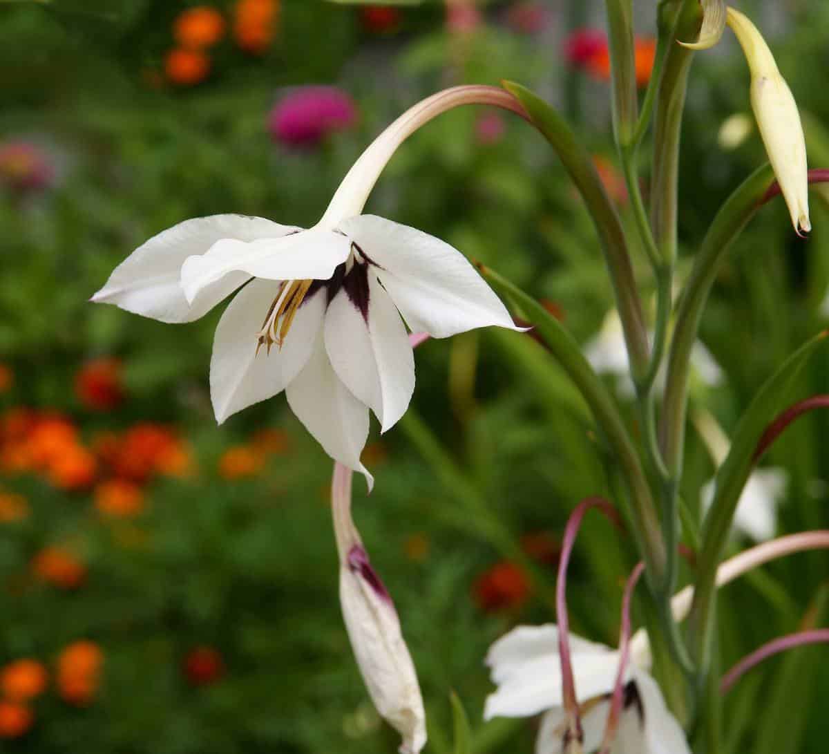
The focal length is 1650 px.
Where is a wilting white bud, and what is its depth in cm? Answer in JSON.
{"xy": [776, 119], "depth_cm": 31.9}
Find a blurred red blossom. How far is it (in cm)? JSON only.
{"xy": [311, 115], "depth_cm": 116.9}
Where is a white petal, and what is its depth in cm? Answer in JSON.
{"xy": [166, 260], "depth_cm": 32.0}
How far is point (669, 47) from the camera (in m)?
0.34
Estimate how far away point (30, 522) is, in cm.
91.5
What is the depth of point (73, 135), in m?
1.63
